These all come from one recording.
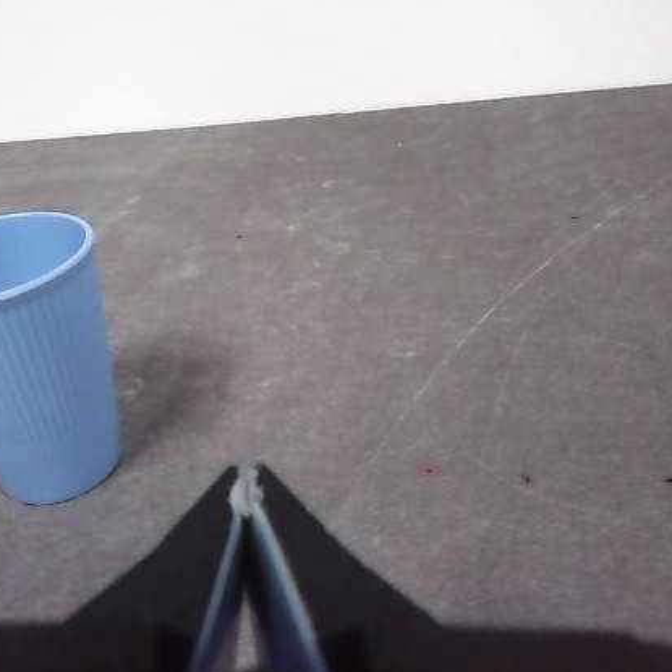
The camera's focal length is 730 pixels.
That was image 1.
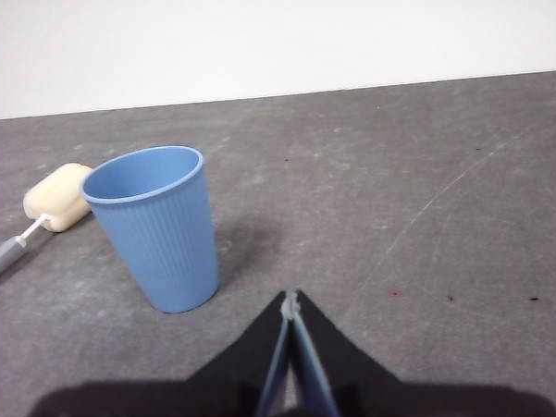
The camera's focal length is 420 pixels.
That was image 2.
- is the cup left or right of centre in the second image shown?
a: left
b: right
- a
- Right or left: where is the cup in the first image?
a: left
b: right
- a
